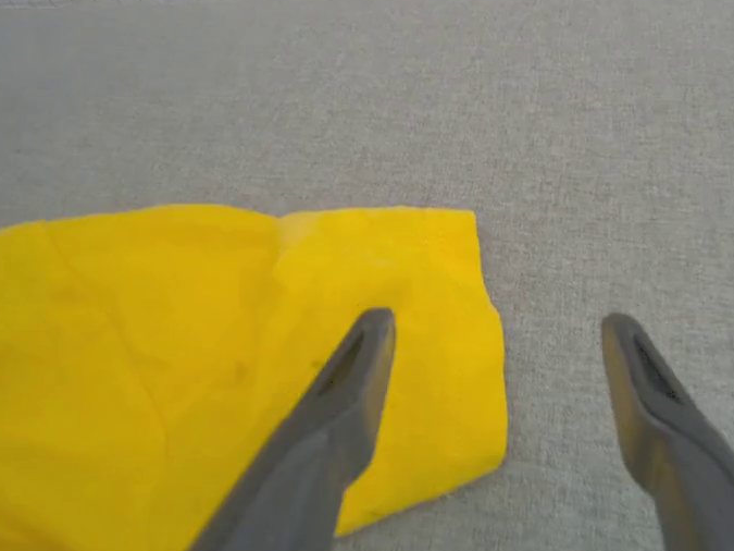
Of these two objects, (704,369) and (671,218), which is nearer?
(704,369)

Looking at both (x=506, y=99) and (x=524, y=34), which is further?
(x=524, y=34)

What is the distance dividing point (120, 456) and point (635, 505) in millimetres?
144

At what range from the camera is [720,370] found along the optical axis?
140mm

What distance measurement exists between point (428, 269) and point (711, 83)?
155 mm

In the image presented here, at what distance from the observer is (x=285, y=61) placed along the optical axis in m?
0.287

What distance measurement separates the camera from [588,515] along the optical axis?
0.133 m

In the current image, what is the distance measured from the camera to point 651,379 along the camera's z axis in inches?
3.29

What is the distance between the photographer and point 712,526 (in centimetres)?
6.0

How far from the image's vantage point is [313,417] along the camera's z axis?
0.268ft

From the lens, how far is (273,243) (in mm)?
196

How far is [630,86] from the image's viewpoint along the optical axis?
0.214 metres

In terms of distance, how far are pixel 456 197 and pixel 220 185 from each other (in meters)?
0.101

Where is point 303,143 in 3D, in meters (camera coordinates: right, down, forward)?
(-0.026, -0.057, 0.244)

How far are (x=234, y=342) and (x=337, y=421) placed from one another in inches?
4.17

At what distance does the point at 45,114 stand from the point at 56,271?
0.156 m

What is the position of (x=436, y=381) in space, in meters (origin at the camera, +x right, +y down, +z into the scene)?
(0.019, 0.029, 0.147)

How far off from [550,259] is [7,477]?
0.553ft

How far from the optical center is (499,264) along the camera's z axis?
0.181m

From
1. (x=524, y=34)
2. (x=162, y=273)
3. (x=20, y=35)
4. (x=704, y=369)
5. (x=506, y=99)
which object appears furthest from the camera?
(x=20, y=35)

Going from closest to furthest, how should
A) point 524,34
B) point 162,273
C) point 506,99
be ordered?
point 162,273 → point 506,99 → point 524,34

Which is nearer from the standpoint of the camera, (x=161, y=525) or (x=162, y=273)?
(x=161, y=525)

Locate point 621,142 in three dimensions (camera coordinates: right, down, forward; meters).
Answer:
(0.100, -0.053, 0.197)
